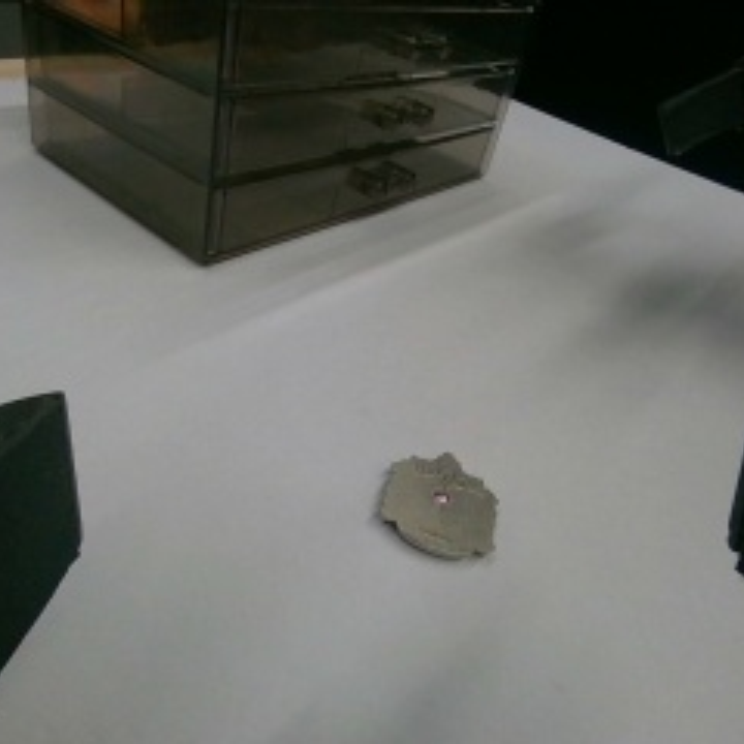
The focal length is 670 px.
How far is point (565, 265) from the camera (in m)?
0.358
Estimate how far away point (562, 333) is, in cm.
30.0
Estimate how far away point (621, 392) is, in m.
0.272
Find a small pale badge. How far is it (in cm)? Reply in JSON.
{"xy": [438, 503], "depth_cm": 20.0}
